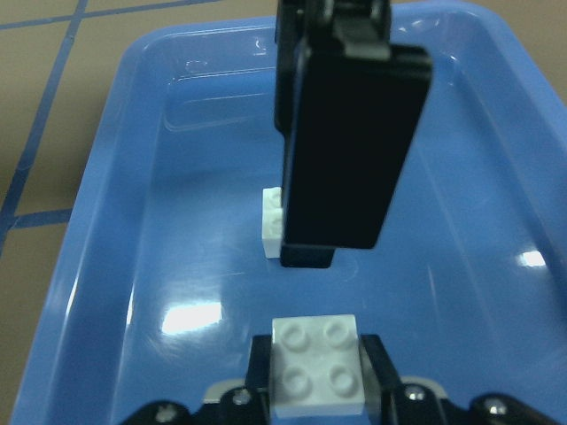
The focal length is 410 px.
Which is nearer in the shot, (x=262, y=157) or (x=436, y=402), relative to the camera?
(x=436, y=402)

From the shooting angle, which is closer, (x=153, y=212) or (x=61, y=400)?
(x=61, y=400)

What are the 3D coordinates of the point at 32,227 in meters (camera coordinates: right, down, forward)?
(-0.149, 0.009, 0.242)

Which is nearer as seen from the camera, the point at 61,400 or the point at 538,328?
the point at 61,400

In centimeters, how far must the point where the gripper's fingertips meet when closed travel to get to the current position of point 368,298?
5.1

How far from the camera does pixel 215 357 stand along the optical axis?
7.42 inches

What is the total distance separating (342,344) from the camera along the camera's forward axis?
0.504ft

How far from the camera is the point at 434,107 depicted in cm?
27.7

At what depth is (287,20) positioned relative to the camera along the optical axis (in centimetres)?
13.3

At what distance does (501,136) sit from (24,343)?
0.29m

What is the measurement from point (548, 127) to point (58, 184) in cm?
28.9

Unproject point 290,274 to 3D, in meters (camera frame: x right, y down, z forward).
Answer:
(0.002, 0.031, 0.211)

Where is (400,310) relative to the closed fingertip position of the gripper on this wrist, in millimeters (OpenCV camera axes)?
(43, -11, 36)

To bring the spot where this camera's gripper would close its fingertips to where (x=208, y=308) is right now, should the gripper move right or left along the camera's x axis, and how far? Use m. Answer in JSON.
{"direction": "left", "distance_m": 0.049}

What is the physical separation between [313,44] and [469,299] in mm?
158

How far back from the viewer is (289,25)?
0.13 meters

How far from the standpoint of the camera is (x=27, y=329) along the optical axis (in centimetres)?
20.3

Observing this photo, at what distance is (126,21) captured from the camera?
37.4 centimetres

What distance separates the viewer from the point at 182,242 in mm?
227

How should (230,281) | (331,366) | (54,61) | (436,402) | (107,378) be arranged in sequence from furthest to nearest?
(54,61) > (230,281) > (107,378) > (331,366) > (436,402)

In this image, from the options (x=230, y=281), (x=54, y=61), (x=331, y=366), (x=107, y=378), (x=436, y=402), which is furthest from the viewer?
(x=54, y=61)

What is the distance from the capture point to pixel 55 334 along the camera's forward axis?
0.17 meters

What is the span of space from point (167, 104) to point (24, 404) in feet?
0.69

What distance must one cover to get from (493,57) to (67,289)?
282 mm

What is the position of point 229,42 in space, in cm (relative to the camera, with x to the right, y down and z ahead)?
(-4.1, -12.5, 30.1)

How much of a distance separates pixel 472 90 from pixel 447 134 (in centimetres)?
4.8

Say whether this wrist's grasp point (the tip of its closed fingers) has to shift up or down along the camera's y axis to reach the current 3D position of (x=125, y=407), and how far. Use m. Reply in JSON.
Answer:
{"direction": "down", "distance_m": 0.027}
